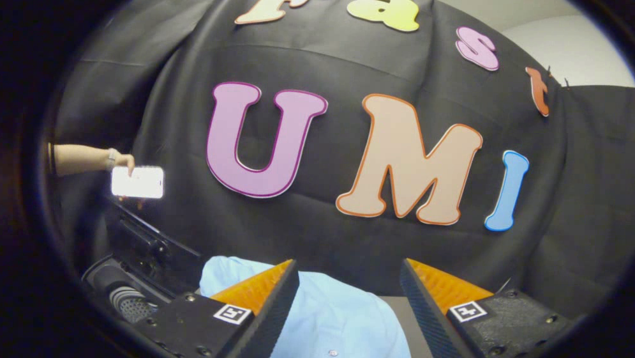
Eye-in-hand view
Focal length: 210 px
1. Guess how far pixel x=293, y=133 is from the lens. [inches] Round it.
18
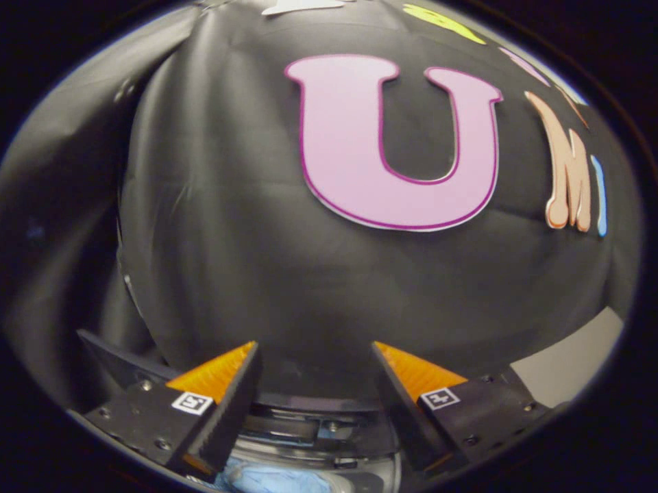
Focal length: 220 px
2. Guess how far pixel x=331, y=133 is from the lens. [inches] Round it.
10
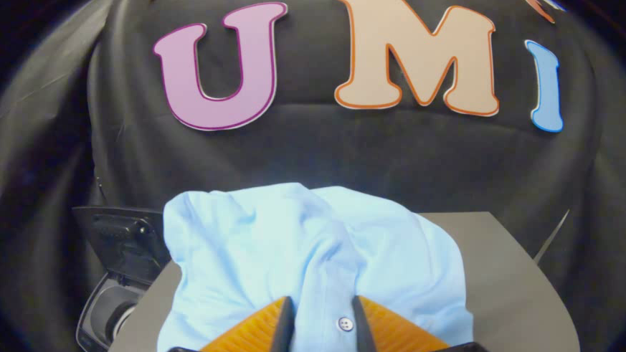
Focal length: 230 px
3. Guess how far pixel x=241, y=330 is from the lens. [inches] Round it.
3
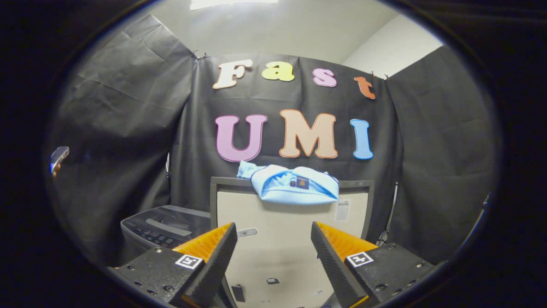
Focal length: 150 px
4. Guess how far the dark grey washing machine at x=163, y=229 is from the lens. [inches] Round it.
14
